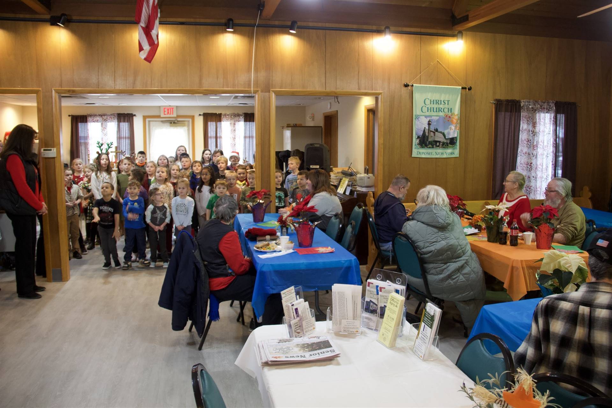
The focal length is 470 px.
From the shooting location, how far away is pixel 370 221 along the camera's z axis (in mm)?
4734

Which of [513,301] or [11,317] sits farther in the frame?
[11,317]

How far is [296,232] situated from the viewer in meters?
3.69

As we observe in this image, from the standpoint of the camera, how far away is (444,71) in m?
5.99

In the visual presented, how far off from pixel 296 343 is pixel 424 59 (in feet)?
15.9

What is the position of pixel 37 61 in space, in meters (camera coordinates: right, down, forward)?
(-2.99, -1.58, 5.18)

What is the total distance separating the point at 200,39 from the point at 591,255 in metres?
4.75

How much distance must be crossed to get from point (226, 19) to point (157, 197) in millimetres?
2284

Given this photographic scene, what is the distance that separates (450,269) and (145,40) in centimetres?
352

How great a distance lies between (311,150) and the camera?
8438mm

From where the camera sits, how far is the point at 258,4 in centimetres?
541

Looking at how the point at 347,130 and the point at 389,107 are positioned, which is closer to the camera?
the point at 389,107

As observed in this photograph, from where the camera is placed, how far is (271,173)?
5.62m

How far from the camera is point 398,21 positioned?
19.2ft

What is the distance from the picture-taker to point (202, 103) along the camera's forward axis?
12.3m

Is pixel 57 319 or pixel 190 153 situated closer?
pixel 57 319

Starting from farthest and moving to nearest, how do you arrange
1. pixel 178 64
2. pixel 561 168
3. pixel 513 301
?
pixel 561 168 → pixel 178 64 → pixel 513 301

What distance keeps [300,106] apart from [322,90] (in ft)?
25.0

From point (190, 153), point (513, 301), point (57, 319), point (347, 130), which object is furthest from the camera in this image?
point (190, 153)

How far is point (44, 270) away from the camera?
5.54 meters

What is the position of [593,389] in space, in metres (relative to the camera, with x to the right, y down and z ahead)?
(0.98, 0.63, 1.59)

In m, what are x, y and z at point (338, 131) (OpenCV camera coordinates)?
(0.71, -1.56, 10.02)

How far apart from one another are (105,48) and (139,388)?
3.87 meters
